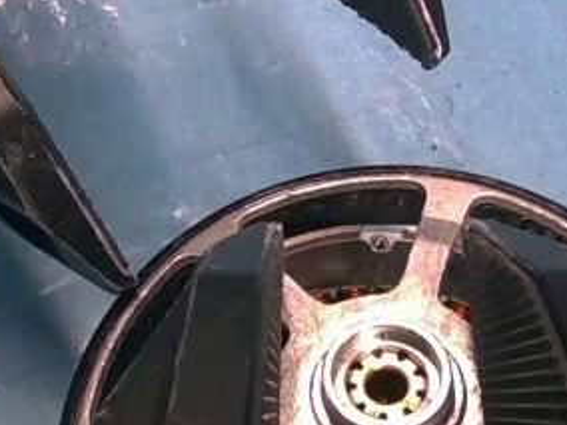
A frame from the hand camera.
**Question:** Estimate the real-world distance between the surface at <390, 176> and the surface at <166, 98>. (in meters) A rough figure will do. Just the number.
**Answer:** 0.09

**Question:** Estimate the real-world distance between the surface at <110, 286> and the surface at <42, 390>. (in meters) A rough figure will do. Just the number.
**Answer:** 0.05

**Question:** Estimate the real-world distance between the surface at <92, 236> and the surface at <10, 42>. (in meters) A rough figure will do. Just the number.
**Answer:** 0.10

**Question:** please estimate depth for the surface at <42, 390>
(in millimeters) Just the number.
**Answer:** 150

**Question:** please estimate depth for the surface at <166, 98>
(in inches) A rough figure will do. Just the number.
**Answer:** 7

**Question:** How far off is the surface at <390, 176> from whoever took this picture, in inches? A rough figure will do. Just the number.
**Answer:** 4

